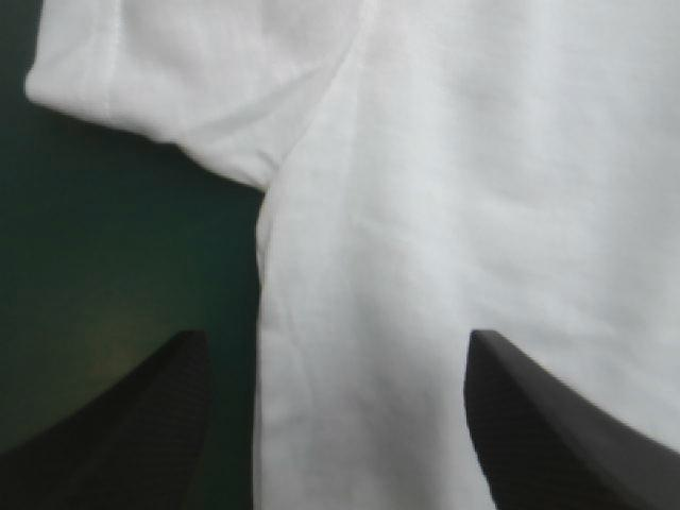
Along the approach axis only, how far from the fingertips to the T-shirt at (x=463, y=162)?
A: 1.3 cm
B: 2.1 cm
C: 5.3 cm
D: 3.3 cm
Answer: C: 5.3 cm
Is the T-shirt on the left or right of the gripper as seen in the photo?
A: right
B: left
Answer: A: right
Compute the up-down displacement of the T-shirt from the gripper's pointing axis in the end effector's frame.
A: 3.5 cm up
B: 3.5 cm down
Answer: A: 3.5 cm up
